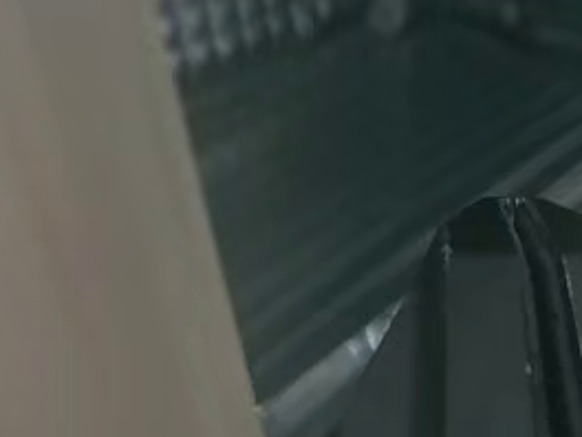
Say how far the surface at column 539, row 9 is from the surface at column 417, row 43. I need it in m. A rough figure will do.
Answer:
0.06 meters.
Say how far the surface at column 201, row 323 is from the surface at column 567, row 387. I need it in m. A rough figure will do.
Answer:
0.07 meters.
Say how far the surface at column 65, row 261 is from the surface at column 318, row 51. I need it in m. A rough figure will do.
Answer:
0.29 meters.
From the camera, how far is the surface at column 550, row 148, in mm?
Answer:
306 millimeters.
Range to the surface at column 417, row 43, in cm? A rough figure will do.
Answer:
40 centimeters.
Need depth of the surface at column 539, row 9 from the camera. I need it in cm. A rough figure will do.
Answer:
36 centimeters.
